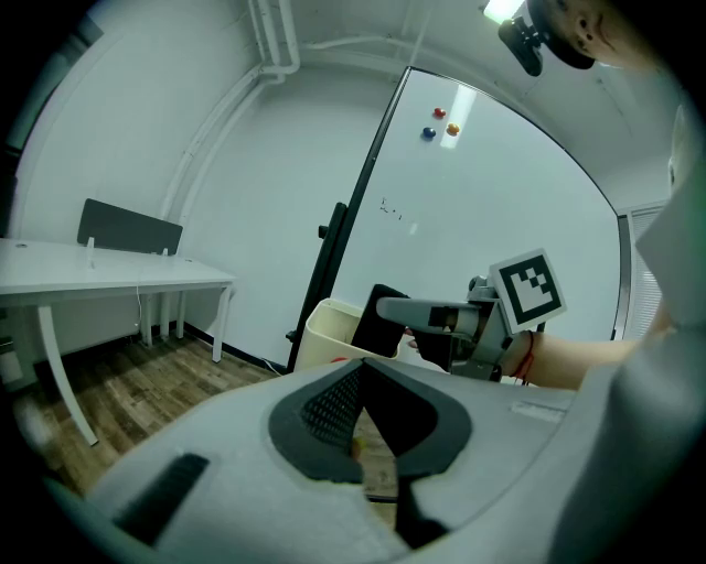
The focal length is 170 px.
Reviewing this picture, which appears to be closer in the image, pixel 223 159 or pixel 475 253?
pixel 475 253

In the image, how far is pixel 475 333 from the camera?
5.38 inches

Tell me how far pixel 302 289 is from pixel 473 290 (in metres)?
1.171

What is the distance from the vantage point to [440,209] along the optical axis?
27.6cm

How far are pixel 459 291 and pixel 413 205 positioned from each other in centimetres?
17.7

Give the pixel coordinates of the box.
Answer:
[321, 332]

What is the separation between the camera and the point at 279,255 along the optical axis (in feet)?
3.897

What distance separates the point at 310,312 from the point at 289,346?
3.841 feet

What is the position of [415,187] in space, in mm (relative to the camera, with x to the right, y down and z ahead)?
(111, -174, 279)

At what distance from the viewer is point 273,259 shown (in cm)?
119.0

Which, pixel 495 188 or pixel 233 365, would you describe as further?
pixel 233 365

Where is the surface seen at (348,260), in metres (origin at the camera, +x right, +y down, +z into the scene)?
(-0.014, -0.035, 0.286)

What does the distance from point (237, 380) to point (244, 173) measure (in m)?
1.725

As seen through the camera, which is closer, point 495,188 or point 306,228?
point 495,188

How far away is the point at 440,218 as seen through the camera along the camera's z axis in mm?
276

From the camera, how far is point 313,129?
1138mm

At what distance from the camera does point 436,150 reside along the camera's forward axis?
0.275 meters

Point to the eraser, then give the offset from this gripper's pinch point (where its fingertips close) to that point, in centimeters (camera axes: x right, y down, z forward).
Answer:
(381, 321), offset (2.2, -0.5, 8.4)

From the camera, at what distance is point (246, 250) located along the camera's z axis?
3.890 ft
